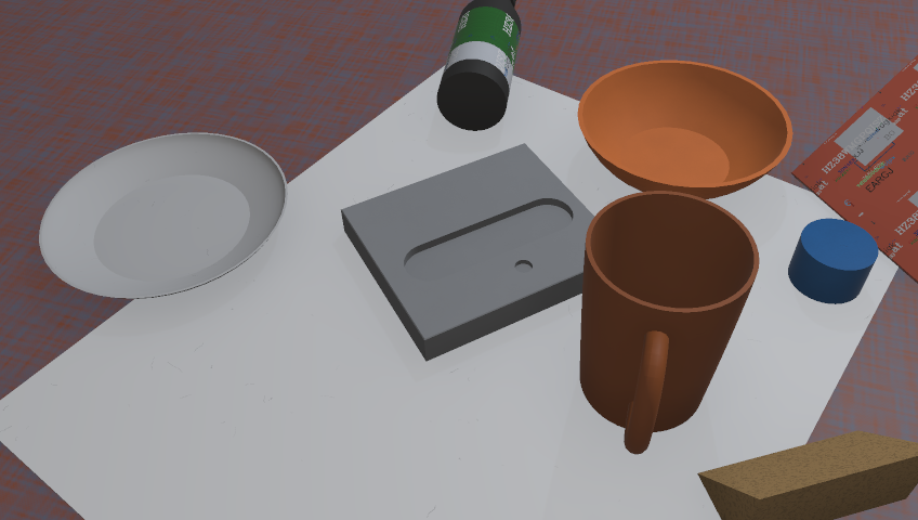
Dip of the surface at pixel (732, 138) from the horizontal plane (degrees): 40
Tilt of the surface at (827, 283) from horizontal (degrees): 90
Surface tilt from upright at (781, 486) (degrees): 41
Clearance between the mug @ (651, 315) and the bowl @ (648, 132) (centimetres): 7.5
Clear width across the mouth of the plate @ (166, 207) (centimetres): 13.8
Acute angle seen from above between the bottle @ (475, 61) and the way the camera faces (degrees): 10
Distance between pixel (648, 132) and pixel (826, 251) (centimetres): 15.0
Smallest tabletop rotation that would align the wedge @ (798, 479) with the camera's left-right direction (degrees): 15
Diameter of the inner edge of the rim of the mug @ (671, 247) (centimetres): 6.6
